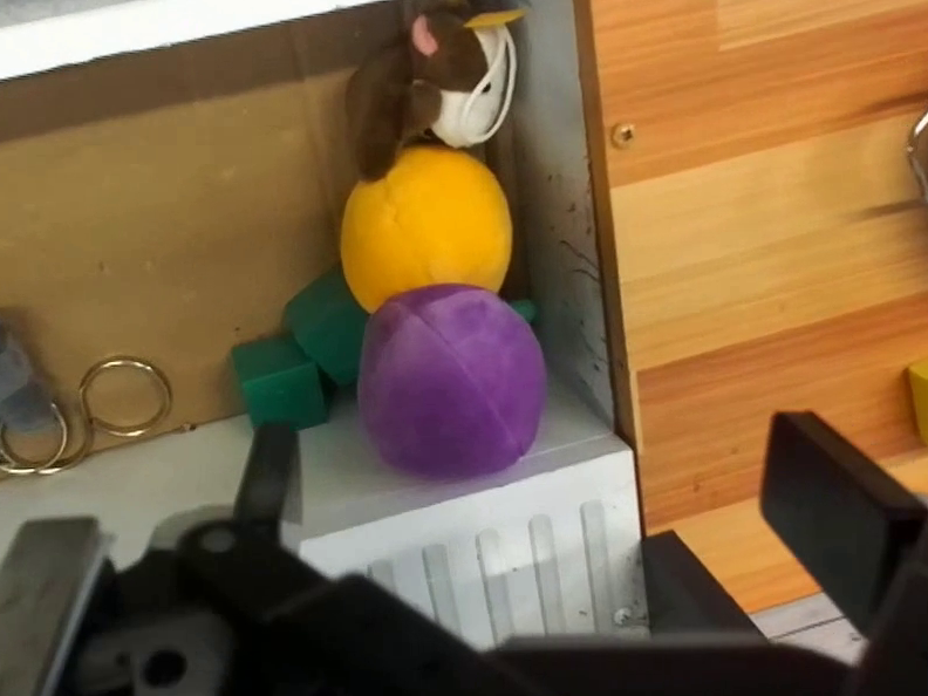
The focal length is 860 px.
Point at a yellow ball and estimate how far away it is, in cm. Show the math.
Position in the image: (425, 233)
Edges: (341, 237), (507, 210)
Size in pixels = √((507 − 341)² + (237 − 210)²) = 168 px
Physical size ≈ 6.2 cm
Depth = focal length × physical size ÷ size in pixels = 860 × 6.2 ÷ 168 = 31.7 cm
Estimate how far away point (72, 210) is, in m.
0.33
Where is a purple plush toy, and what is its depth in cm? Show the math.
Position in the image: (451, 356)
Edges: (452, 285), (452, 478)
Size in pixels = 478 − 285 = 193 px
Physical size ≈ 6.4 cm
Depth = focal length × physical size ÷ size in pixels = 860 × 6.4 ÷ 193 = 28.5 cm
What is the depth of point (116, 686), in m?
0.10
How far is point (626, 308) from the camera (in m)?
0.28
